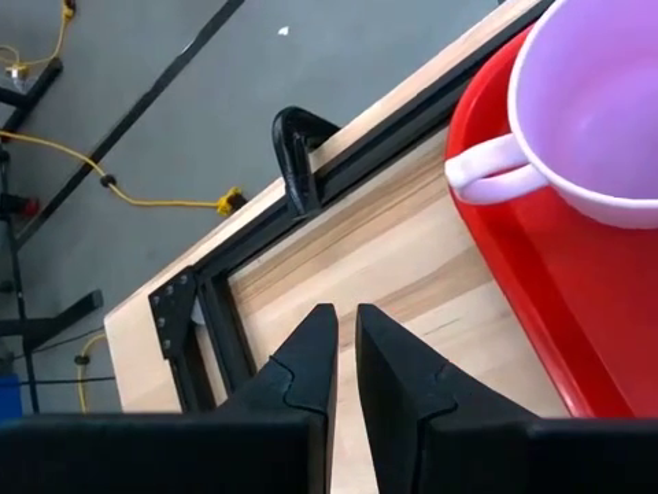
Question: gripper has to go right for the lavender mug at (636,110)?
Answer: Yes

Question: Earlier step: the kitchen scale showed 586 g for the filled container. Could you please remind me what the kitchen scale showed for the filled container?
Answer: The kitchen scale showed 586 g.

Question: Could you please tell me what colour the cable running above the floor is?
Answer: The cable is yellow.

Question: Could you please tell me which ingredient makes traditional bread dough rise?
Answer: Yeast

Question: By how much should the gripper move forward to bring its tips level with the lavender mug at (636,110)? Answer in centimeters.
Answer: 12.2 cm

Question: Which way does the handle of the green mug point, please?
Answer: The mug is lavender, not green; its handle points left.

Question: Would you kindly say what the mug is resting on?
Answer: The mug is resting on a red tray.

